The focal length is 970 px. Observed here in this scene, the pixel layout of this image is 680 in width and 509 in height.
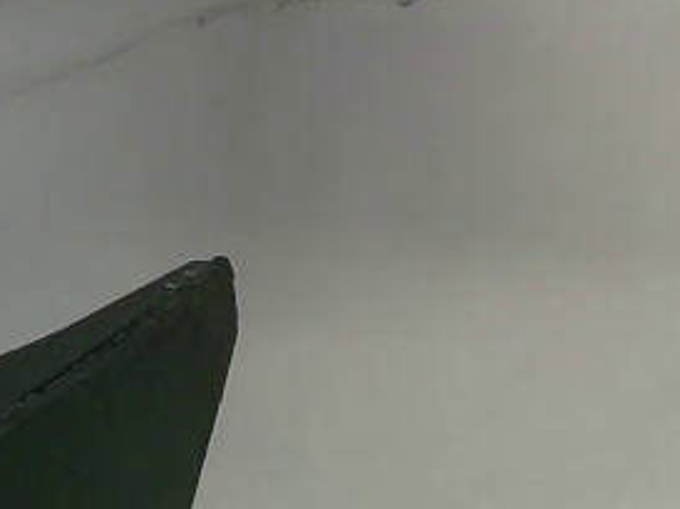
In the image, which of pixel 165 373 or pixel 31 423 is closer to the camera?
pixel 31 423

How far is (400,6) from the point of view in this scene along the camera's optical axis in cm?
24.0

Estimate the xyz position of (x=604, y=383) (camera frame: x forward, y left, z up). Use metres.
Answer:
(0.243, -0.067, -0.033)

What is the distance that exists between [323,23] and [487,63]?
0.139ft

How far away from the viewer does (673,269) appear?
247 millimetres

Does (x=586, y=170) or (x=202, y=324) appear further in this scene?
(x=586, y=170)

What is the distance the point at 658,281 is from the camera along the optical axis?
0.807ft

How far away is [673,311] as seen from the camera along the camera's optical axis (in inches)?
9.69

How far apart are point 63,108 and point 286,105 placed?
0.049 meters

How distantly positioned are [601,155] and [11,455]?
0.600 feet

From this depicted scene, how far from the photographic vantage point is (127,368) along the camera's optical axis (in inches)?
4.76

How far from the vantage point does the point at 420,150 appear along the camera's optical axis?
0.239m

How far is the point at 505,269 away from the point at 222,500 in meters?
0.084

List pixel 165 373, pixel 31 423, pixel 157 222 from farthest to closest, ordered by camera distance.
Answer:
1. pixel 157 222
2. pixel 165 373
3. pixel 31 423

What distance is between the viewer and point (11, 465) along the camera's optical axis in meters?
0.097

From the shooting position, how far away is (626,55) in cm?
24.8

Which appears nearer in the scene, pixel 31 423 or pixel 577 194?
pixel 31 423

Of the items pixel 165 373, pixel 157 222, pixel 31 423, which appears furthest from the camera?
pixel 157 222

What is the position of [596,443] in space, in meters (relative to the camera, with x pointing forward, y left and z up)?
(0.241, -0.064, -0.047)

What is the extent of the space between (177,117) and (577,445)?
12.5 centimetres

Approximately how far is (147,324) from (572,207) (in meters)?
0.145

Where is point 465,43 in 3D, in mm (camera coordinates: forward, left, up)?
(242, -32, 53)

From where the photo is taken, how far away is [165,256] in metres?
0.229
